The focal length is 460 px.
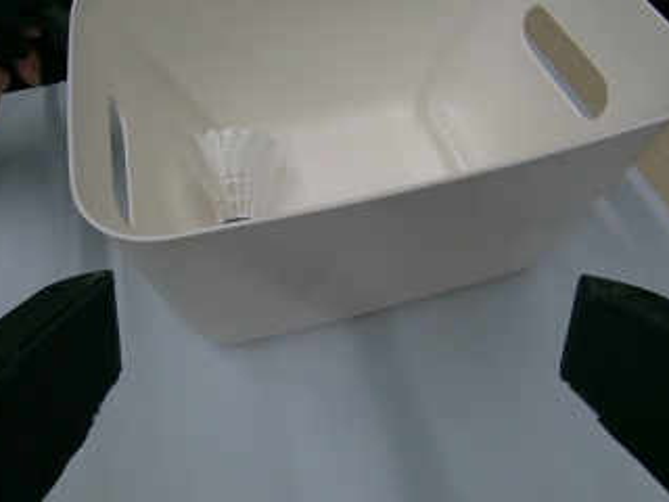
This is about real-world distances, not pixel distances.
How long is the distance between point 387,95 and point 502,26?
0.309ft

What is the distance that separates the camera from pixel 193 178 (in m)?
0.328

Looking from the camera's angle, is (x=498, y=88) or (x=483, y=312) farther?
(x=498, y=88)

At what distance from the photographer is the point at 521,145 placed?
314 mm

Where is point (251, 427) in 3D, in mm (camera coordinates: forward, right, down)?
(262, -49, 103)

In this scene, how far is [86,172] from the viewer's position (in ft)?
0.578

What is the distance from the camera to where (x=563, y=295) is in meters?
0.309

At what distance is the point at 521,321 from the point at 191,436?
21.5cm

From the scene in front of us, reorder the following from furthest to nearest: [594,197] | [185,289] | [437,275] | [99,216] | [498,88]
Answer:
[498,88], [437,275], [594,197], [185,289], [99,216]

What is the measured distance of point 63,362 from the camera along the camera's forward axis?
0.067 metres

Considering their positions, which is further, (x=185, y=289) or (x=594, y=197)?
(x=594, y=197)

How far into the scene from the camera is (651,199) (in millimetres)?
348

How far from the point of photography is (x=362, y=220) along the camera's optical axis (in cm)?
17.6

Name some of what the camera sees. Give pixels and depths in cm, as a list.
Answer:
- white shuttlecock (237, 172): 31.8 cm

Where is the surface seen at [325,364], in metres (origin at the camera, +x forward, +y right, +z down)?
(0.282, -0.006, 0.070)

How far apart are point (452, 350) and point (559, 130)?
0.478ft

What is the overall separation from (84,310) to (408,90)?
1.123 ft

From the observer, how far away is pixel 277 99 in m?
0.339
